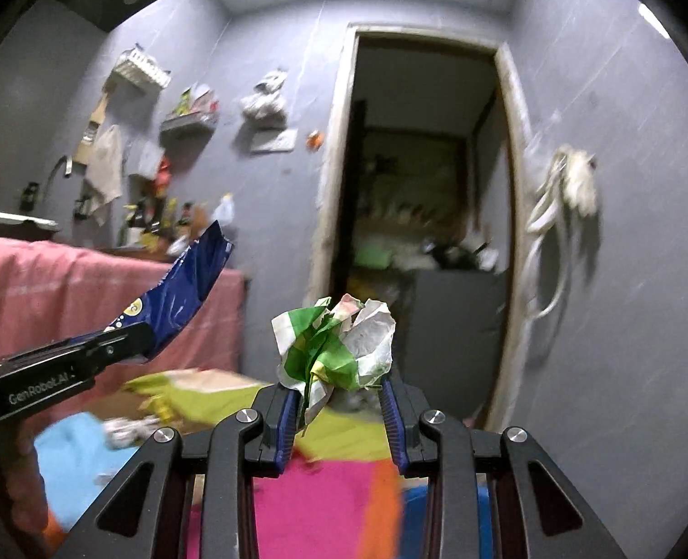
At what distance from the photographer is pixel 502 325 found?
0.913m

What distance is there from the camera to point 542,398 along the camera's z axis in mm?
706

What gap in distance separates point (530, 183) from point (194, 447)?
1.030m

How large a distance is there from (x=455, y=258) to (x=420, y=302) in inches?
14.54

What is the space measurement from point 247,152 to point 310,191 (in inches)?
12.28

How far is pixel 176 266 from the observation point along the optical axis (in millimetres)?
169

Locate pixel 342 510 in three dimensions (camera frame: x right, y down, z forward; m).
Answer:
(0.000, 0.243, 0.221)

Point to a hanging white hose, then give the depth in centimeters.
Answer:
(543, 218), 67.4 centimeters

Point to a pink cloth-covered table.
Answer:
(89,288)

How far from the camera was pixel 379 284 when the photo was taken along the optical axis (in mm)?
2026

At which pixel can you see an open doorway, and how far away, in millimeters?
(426,215), 2094 millimeters

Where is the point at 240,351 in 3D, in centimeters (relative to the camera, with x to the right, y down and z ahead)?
(-36.2, 24.8, 90.8)

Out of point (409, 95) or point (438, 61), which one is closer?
point (438, 61)

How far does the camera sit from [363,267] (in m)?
2.029

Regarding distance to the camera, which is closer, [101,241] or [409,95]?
[101,241]

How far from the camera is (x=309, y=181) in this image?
905mm

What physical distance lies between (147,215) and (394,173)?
1842 mm

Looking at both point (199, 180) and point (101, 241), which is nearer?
point (101, 241)

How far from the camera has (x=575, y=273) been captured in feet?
2.115

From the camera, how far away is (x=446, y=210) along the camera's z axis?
206.1 cm
